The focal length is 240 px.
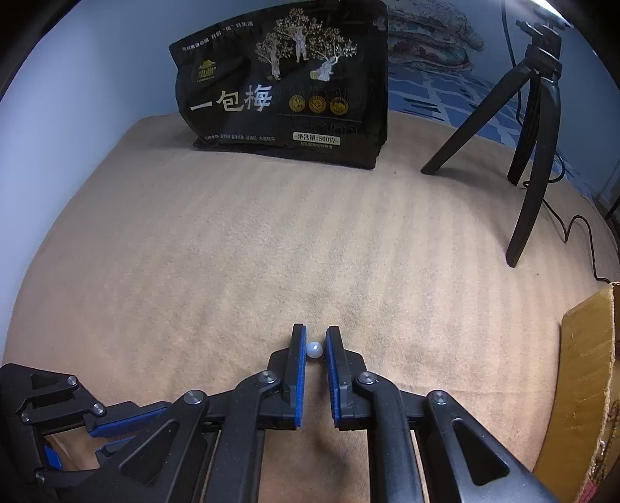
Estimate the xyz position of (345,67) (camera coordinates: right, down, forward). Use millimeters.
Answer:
(27, -164, 140)

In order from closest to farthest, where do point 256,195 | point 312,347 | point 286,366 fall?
point 286,366, point 312,347, point 256,195

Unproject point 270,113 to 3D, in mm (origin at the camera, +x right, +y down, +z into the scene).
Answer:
(-40, -152, 194)

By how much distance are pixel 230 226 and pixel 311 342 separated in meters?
0.109

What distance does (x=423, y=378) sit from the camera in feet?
0.358

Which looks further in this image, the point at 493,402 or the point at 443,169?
the point at 443,169

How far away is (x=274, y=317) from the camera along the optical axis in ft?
0.444

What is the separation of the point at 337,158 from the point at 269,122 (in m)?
0.078

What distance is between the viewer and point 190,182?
21.6cm

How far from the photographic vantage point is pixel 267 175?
0.206 m

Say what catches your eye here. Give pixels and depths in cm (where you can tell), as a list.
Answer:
- cardboard box [589, 387]
- black snack bag [287, 85]: 16.9 cm
- black tripod [535, 128]

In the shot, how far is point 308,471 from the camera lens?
0.291ft

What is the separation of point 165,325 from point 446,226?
0.217m

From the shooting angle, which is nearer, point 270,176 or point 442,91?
point 270,176

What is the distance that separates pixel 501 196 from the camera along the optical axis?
0.179 metres

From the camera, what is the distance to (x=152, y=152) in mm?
276

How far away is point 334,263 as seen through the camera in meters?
0.152

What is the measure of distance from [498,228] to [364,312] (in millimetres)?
148
